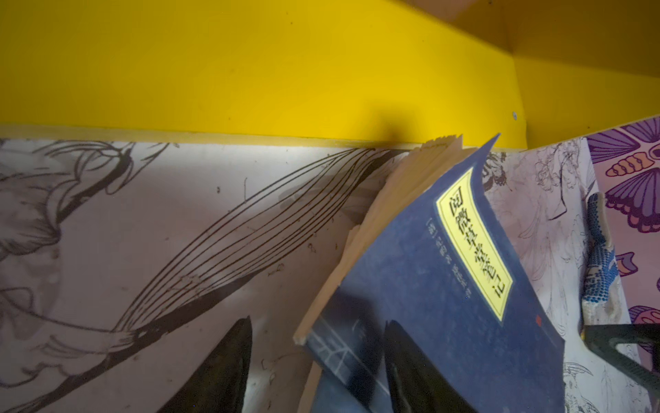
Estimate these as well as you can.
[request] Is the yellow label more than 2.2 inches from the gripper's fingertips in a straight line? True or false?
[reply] True
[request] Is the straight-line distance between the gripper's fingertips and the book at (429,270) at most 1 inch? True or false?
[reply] False
